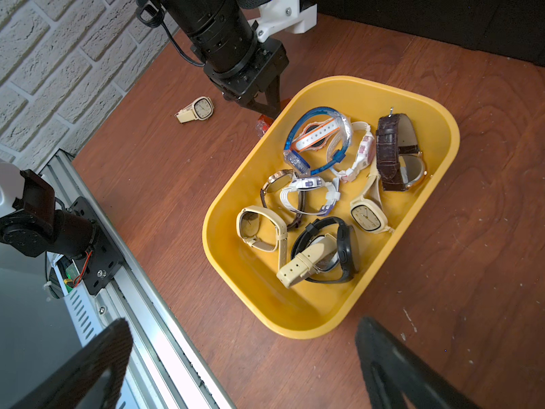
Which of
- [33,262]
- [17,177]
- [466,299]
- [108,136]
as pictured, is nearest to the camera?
[466,299]

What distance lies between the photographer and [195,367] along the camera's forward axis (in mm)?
262

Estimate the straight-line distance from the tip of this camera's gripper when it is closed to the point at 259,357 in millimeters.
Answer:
187

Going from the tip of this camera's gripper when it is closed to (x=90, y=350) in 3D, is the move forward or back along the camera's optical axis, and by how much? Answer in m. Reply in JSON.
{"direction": "back", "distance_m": 0.033}

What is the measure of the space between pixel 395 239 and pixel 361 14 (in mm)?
334

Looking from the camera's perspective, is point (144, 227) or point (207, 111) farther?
point (207, 111)

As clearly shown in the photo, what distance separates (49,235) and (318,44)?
49.3 cm

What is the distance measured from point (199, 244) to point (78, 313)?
8.73 inches

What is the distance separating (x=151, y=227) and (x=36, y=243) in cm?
14.7

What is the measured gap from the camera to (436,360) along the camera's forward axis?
21.5 centimetres

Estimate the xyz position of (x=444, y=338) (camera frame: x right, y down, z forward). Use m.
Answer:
(0.147, 0.108, 0.219)

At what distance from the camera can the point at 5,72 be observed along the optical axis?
0.39 metres

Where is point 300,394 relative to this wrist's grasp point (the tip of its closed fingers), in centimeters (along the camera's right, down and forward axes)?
(3.6, 12.3, 13.5)

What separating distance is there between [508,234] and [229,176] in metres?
0.31

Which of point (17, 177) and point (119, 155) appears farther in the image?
point (119, 155)

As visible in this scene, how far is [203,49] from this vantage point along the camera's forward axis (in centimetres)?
22.8

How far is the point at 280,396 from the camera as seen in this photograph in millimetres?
233

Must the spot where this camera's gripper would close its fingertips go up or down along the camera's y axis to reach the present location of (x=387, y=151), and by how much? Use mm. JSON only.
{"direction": "up", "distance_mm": 97}

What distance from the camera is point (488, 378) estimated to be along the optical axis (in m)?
0.20

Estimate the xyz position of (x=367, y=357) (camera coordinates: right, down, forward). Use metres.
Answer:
(0.037, 0.056, 0.096)

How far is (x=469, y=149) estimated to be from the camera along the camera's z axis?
270 mm

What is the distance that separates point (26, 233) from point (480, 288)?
1.644 feet

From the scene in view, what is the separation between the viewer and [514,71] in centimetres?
28.7

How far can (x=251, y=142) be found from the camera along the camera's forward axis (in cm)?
35.5

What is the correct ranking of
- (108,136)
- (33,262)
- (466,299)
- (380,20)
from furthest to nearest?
(108,136) → (33,262) → (380,20) → (466,299)

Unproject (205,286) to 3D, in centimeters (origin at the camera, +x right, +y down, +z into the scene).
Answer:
(-8.9, 10.0, 29.3)

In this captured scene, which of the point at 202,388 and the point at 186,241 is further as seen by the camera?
the point at 186,241
